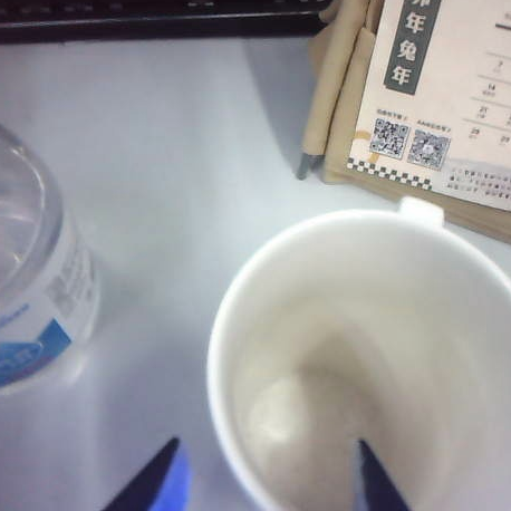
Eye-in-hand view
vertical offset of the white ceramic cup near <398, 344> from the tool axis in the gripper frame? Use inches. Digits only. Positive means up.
-1.6
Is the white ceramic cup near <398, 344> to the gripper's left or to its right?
right
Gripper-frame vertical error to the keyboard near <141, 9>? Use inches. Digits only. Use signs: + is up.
2.1
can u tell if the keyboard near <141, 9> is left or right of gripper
left
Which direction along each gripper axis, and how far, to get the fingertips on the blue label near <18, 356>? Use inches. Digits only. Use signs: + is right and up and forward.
-4.1, -2.0, 3.2
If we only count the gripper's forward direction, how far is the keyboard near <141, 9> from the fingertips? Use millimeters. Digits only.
280
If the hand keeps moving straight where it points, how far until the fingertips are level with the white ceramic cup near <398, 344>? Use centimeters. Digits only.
7.8
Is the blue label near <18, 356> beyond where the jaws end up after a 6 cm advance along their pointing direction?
Yes
